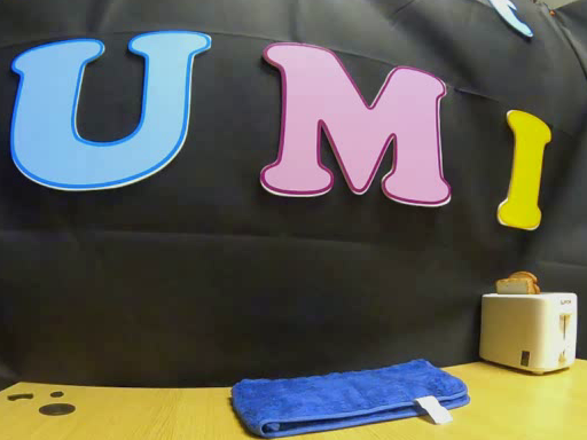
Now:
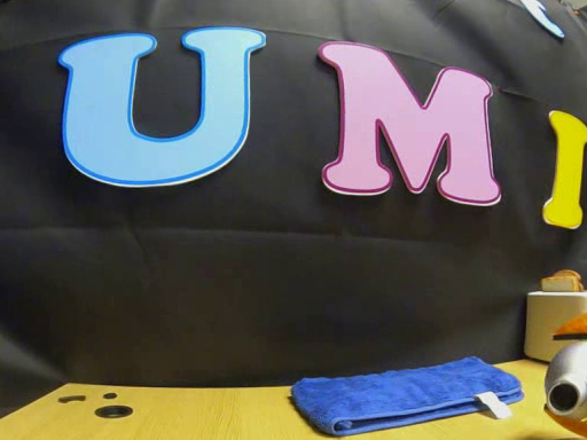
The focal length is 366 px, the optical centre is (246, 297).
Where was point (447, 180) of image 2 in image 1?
[392, 181]
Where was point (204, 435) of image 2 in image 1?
[138, 434]
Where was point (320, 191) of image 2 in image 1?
[259, 193]
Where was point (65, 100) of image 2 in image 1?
[15, 105]
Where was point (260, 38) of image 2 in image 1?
[205, 41]
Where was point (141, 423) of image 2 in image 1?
[82, 421]
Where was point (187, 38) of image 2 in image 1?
[133, 42]
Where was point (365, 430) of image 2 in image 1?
[294, 432]
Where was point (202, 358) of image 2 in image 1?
[144, 358]
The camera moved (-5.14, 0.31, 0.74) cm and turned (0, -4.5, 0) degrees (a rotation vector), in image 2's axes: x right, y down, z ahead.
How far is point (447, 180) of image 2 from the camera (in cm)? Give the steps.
Same point in image 1: (392, 181)
Lens distortion: too large to triangulate
Depth ≈ 54.3 cm
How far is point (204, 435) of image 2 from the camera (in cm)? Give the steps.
Same point in image 1: (138, 434)
Lens distortion: too large to triangulate
Depth ≈ 41.4 cm
